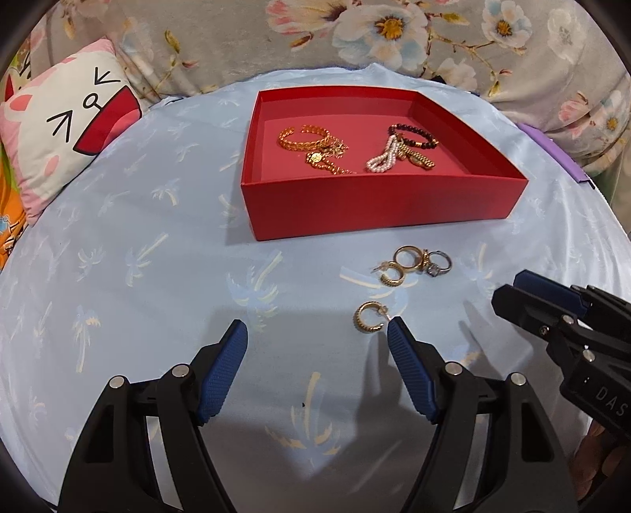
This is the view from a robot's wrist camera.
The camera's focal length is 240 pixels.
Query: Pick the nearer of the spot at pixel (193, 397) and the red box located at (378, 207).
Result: The spot at pixel (193, 397).
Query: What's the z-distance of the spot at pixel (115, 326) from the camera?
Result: Approximately 0.123 m.
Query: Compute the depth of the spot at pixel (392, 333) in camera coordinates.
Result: Approximately 0.107 m.
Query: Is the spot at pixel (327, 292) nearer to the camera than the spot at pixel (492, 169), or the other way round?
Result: The spot at pixel (327, 292).
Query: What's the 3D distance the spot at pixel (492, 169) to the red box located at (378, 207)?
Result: Approximately 0.159 m.
